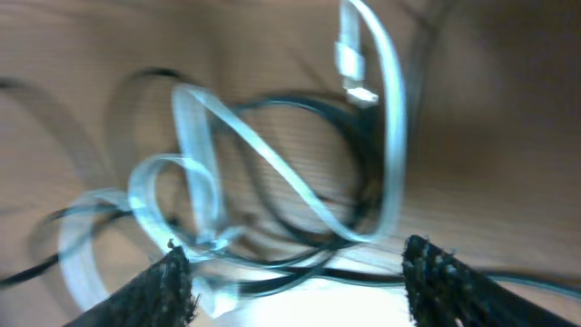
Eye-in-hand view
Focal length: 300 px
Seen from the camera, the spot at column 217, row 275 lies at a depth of 20.7 cm.
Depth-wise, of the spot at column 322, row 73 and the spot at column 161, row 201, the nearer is the spot at column 322, row 73.
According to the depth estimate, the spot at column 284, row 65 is 20.5 cm from the camera.
